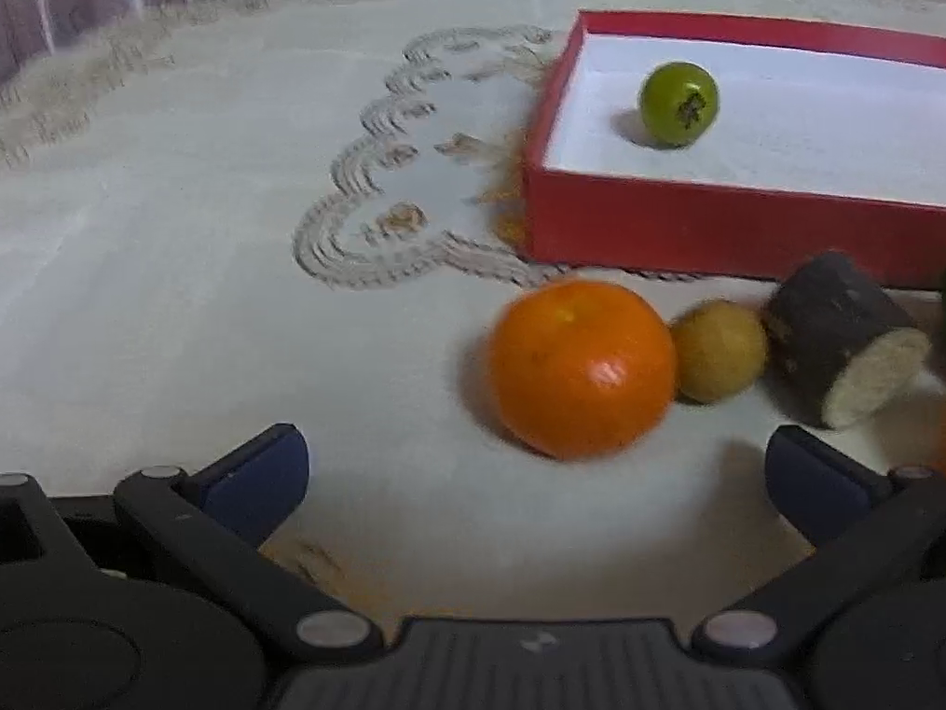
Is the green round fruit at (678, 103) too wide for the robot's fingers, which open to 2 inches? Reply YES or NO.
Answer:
NO
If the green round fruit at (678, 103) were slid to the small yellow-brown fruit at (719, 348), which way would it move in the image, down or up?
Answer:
down
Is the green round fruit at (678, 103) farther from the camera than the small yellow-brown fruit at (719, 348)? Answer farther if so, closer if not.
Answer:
farther
